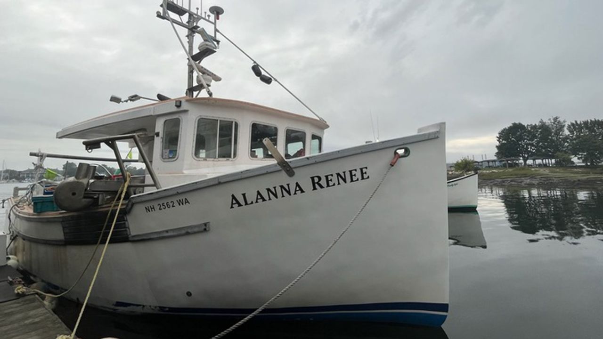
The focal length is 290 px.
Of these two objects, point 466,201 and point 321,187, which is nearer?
point 321,187

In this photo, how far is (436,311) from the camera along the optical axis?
3691 mm

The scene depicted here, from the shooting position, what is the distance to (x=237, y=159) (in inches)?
192

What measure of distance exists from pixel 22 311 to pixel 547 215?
18.7 m

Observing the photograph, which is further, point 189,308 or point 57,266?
point 57,266

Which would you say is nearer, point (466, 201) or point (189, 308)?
point (189, 308)

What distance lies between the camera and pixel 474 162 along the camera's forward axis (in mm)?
58156

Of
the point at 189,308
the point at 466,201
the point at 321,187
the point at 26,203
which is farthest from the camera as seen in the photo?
the point at 466,201

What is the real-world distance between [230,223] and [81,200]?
87.2 inches

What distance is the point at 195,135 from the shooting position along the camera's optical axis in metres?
4.67

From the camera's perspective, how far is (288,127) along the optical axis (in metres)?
5.46

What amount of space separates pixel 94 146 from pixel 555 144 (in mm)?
92912

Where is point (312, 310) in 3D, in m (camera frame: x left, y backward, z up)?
(-0.14, -3.86, -1.87)

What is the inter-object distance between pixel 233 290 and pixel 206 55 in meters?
4.95

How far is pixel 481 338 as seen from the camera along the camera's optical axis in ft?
12.8

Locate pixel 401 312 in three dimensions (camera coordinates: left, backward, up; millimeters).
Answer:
(-1279, -3748, -1841)

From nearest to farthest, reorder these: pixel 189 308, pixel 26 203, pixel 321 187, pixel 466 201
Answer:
pixel 321 187, pixel 189 308, pixel 26 203, pixel 466 201

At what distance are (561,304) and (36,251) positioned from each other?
978 centimetres

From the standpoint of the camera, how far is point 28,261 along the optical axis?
6758 mm

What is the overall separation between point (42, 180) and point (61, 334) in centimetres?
648

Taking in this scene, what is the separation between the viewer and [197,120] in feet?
15.2

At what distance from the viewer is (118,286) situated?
177 inches

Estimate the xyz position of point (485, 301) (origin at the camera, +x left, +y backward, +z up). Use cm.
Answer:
(-312, -496, -224)
